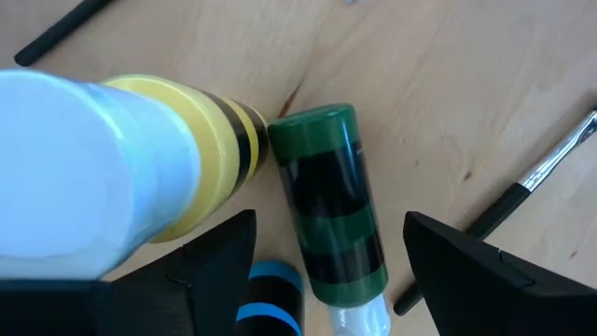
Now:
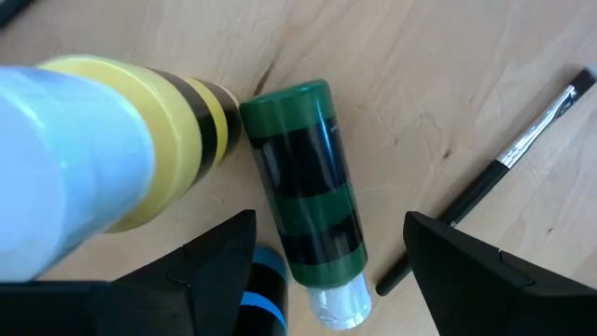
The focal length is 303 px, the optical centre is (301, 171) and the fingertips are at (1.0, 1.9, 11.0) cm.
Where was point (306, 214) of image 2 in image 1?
[329, 235]
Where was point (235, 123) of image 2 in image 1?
[264, 142]
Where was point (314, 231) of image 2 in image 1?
[336, 252]
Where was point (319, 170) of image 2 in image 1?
[343, 191]
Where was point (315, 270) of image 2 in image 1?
[335, 288]
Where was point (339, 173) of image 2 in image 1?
[362, 194]
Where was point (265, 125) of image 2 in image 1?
[292, 147]
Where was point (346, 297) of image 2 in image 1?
[365, 317]
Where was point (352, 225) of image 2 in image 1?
[374, 247]
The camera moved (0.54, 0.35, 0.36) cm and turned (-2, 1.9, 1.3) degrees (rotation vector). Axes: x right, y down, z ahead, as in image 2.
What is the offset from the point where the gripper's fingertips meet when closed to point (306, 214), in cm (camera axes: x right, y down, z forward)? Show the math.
Match in image 1: (329, 235)
Lens distortion: small
Corrected for the turn = (329, 235) rotated by (2, -1.9, -1.3) degrees = (320, 223)
Shift in x = 320 - 306 = 14 px
Pixels from centre = 320 - 301 = 19 px
Depth = (focal length × move right - pixels from centre × move ahead) / shift = (303 × 0.54 - 19 × 0.36) / 14 = (163.62 - 6.84) / 14 = 156.78 / 14 = 11.2 cm
Right of the camera = (x - centre x) × depth / focal length = (306 - 301) × 11.2 / 303 = 0.2 cm
Down from the camera = (y - centre y) × depth / focal length = (214 - 171) × 11.2 / 303 = 1.6 cm
Offset = (right, down, depth) - fingertips = (0.2, 1.6, 11.2) - (1.0, 1.9, 11.0) = (-0.8, -0.3, 0.2) cm
Between the fingers? yes
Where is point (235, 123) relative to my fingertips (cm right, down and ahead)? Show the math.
Match in image 1: (264, 142)
Lens distortion: small
Corrected for the turn = (264, 142) rotated by (2, -1.9, -1.3) degrees = (253, 132)
Shift in x = 253 - 235 = 18 px
Pixels from centre = 253 - 301 = -48 px
Depth = (focal length × move right - pixels from centre × move ahead) / shift = (303 × 0.54 - (-48) × 0.36) / 18 = (163.62 - (-17.28)) / 18 = 180.9 / 18 = 10.1 cm
Right of the camera = (x - centre x) × depth / focal length = (235 - 301) × 10.1 / 303 = -2.2 cm
Down from the camera = (y - centre y) × depth / focal length = (123 - 171) × 10.1 / 303 = -1.6 cm
Offset = (right, down, depth) - fingertips = (-2.2, -1.6, 10.1) - (1.0, 1.9, 11.0) = (-3.2, -3.5, -0.9) cm
Between the fingers? no
